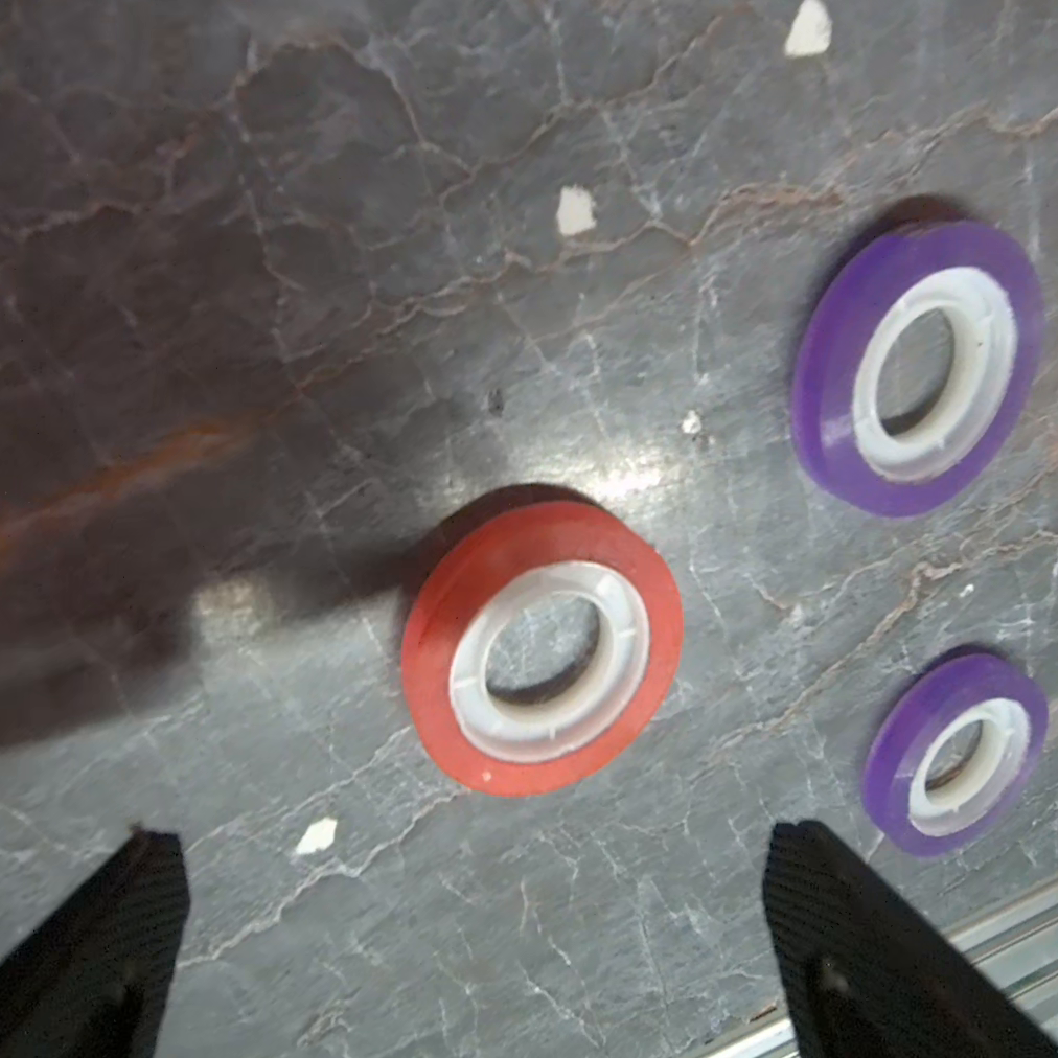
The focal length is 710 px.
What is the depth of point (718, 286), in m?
0.125
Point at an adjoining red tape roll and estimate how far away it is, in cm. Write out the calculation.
Location: (558, 547)
Edges: (441, 767), (633, 532)
Span in the image = sqrt((633 - 441)^2 + (767 - 532)^2) = 303 px
Real span ≈ 5.3 cm
Depth = focal length * real span / span in the image = 710 * 5.3 / 303 = 12.4 cm
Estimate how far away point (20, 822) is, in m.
0.115
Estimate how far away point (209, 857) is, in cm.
12.8
